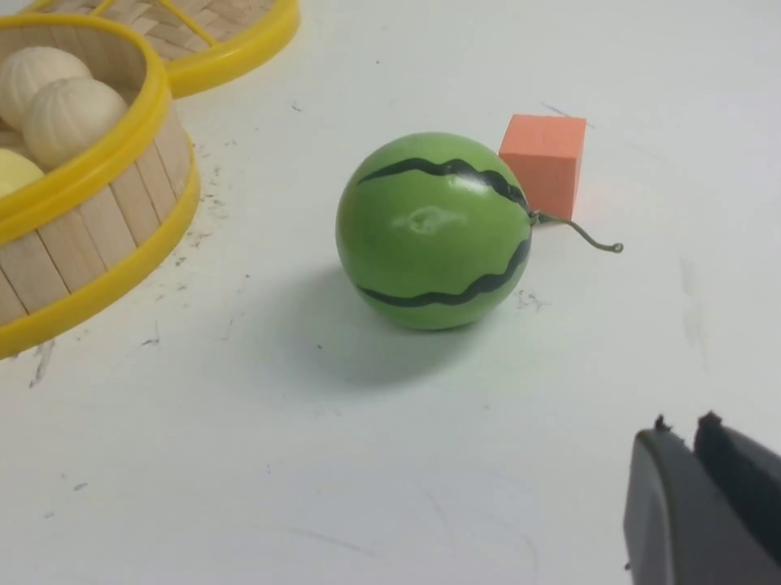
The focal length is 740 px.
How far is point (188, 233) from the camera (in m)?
0.364
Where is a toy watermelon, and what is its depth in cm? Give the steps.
Location: (434, 231)
Edge pixels: (422, 132), (503, 300)
Apparent size = √((503 − 422)² + (300 − 132)²) = 187 px
Actual size ≈ 6.8 cm
Distance from the camera = focal length × actual size ÷ apparent size = 740 × 6.8 ÷ 187 = 26.9 cm
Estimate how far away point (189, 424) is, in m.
0.279
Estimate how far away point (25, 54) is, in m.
0.385
